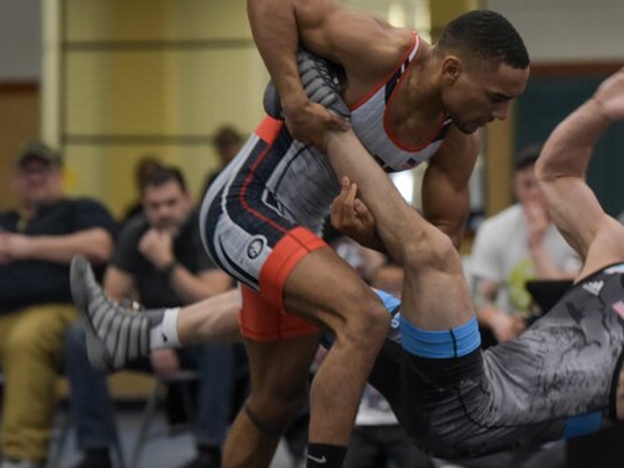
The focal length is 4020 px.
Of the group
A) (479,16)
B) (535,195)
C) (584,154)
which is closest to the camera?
(479,16)

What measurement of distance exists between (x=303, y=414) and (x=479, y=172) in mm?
10075

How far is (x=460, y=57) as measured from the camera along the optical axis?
8792mm

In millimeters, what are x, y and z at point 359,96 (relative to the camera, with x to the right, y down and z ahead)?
(108, -313, 9169)

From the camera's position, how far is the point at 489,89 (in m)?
8.78

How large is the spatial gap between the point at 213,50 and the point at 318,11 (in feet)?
66.2

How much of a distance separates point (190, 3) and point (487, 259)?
462 inches

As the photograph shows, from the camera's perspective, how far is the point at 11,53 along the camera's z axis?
28.2 meters

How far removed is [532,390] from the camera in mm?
9874

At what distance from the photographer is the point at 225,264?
30.6 ft

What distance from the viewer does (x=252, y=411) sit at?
9.50m

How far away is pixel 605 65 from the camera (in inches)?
1001

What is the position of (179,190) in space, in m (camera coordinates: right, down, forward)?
(-0.57, -0.19, 17.19)

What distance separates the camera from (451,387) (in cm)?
912

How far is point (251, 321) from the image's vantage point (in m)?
9.46

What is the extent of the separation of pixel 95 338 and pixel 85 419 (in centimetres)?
625

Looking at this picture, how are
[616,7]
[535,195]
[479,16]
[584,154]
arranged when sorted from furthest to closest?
[616,7] → [535,195] → [584,154] → [479,16]

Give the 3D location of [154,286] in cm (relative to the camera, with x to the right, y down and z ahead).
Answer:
(-67, 22, 1709)

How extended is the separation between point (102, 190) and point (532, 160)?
11.9 m

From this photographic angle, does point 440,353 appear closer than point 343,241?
Yes

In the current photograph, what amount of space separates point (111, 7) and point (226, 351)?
484 inches

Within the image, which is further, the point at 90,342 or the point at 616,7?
the point at 616,7

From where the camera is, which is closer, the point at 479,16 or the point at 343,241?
the point at 479,16
